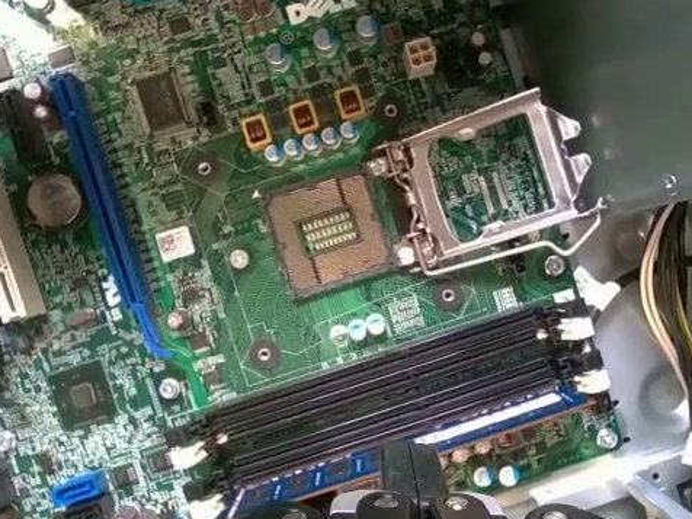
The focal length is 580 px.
Query: Does the surface at (322,461) lie beyond 0.4 m of the camera?
Result: no
Query: Please report the distance between the lens and the ram at (506,416). Answer in m.
Result: 0.195
Query: Measure the straight-line distance from the ram at (506,416) to the surface at (2,141). Answer in m.
Result: 0.215
